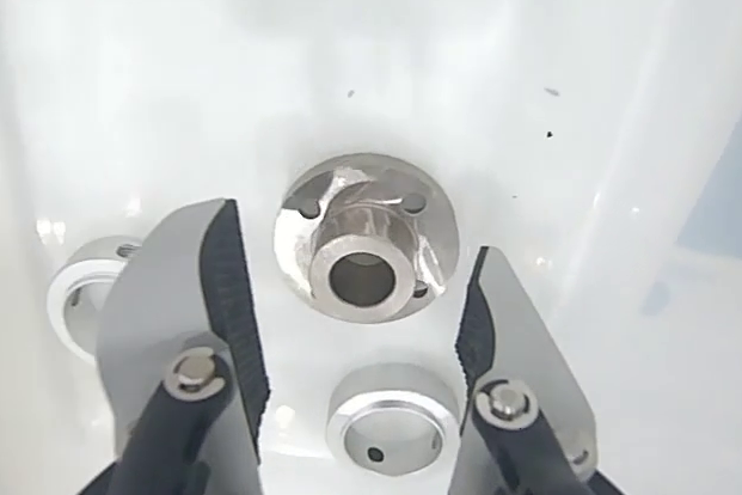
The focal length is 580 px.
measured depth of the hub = 15.5 cm
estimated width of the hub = 5.4 cm
